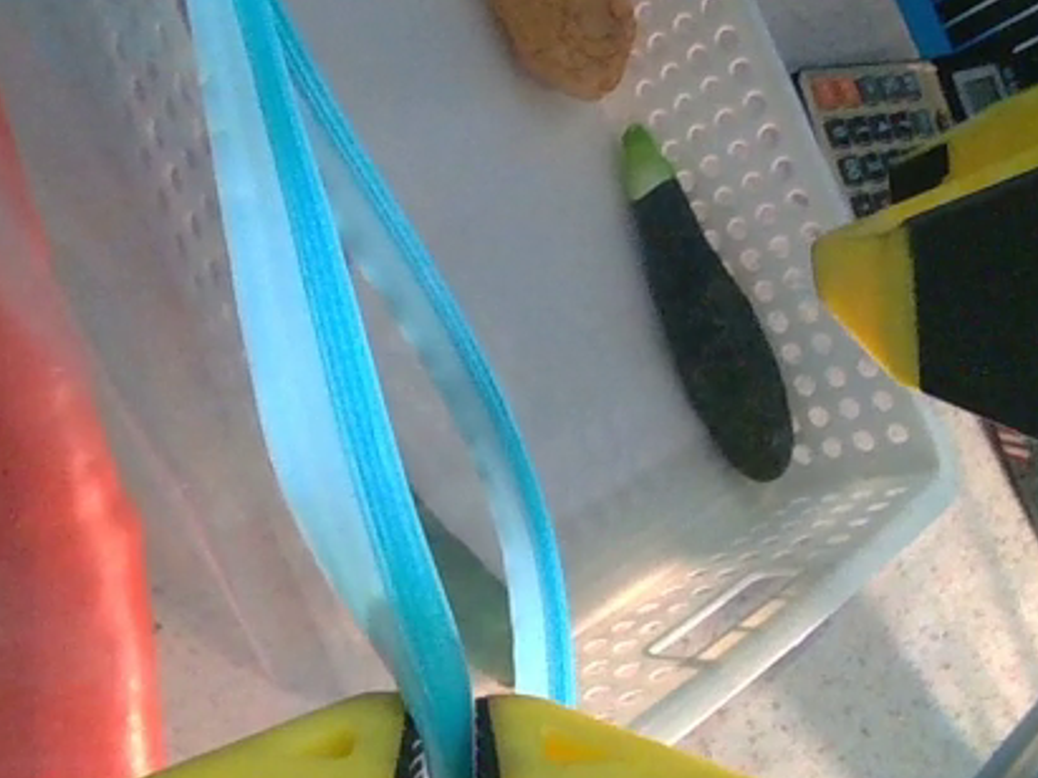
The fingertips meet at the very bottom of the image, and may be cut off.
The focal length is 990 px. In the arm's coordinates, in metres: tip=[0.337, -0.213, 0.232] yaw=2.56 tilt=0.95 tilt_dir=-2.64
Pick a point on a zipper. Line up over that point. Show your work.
Zipper: pixel (309, 359)
Spot straight below the gripper: (447, 746)
Gap right in the picture ≈ -0.019 m
Gap up in the picture ≈ 0.034 m
Picture right, in the arm's axes = (cos(yaw), sin(yaw)) = (cos(2.56), sin(2.56)) = (-0.836, 0.549)
Picture up, in the arm's axes = (-sin(yaw), cos(yaw)) = (-0.549, -0.836)
Move = gap right * picture right + gap up * picture up = -0.019 * (-0.836, 0.549) + 0.034 * (-0.549, -0.836) = (-0.003, -0.039) m
New position = tip + move = (0.337, -0.213) + (-0.003, -0.039) = (0.334, -0.252) m
Distance to move = sqrt((-0.003)^2 + (-0.039)^2) = 0.039 m
Lined up already (within 0.02 m)? 0.039 >= 0.02, so no
